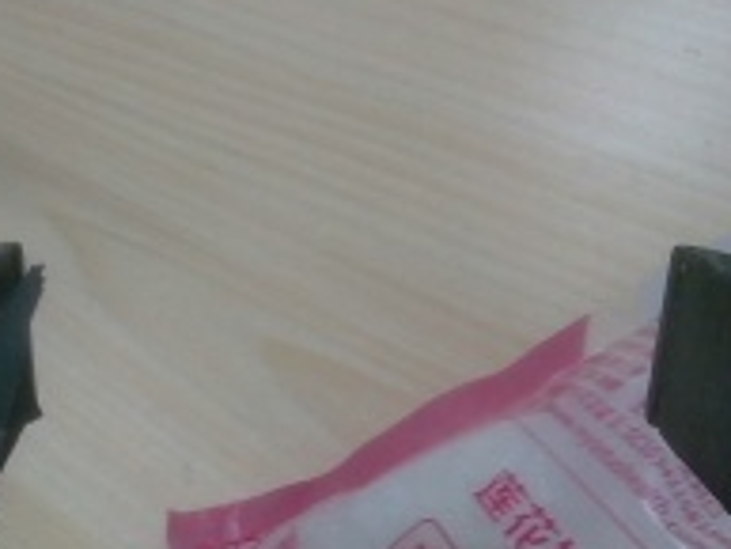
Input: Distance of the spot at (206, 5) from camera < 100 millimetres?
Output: no
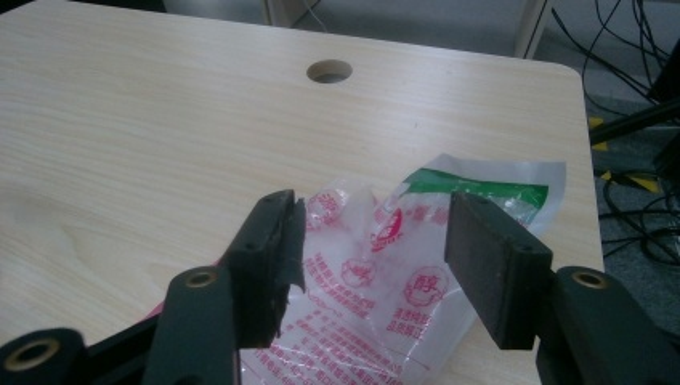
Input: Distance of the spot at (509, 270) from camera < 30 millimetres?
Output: no
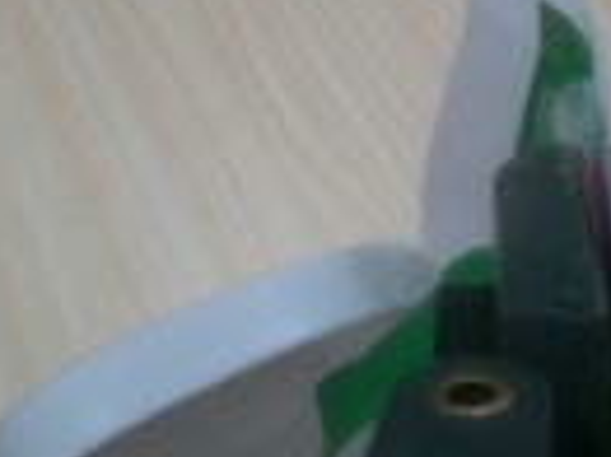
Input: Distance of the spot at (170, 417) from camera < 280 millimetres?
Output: yes
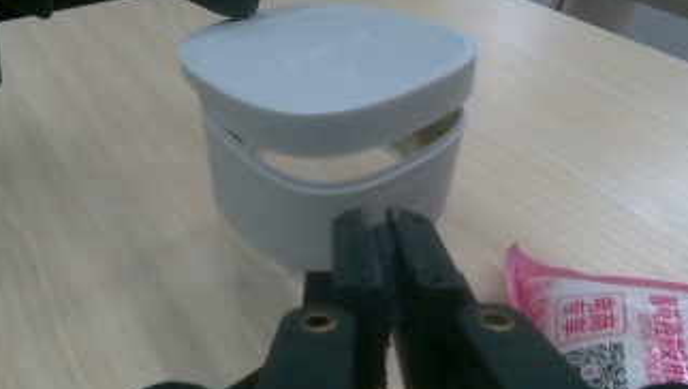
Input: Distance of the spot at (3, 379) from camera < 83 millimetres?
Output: no
